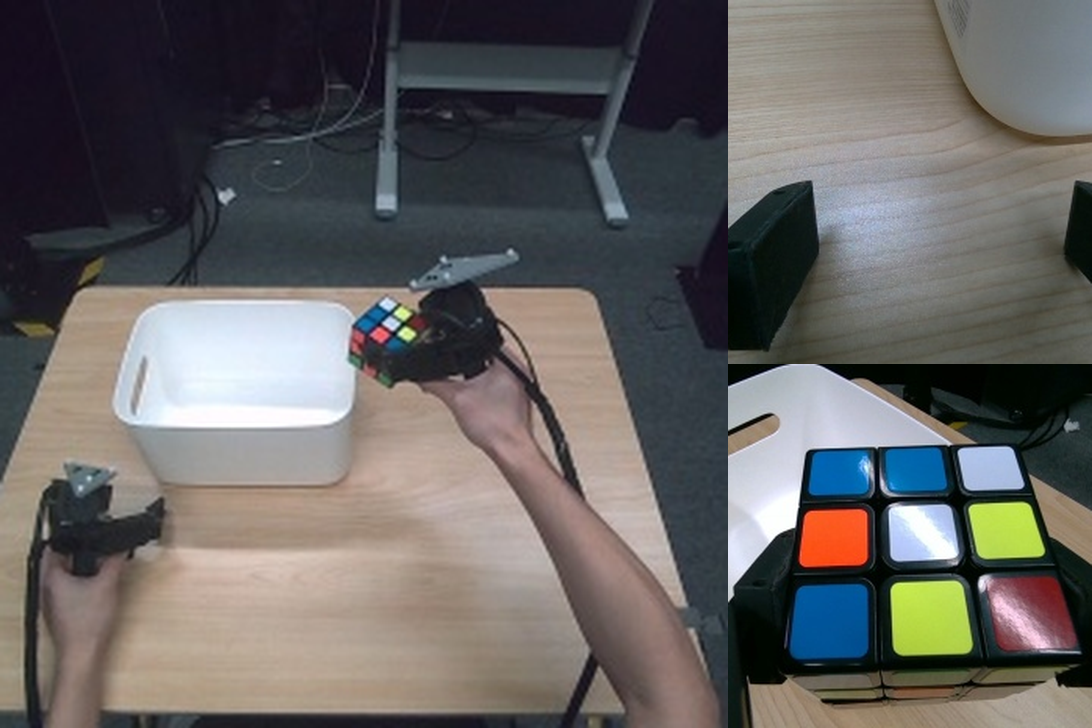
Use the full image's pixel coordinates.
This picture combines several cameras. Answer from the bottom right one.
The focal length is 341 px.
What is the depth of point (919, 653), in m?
0.065
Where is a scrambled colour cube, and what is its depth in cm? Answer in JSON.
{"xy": [922, 561], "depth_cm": 7.6}
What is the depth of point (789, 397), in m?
0.346
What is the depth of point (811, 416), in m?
0.364
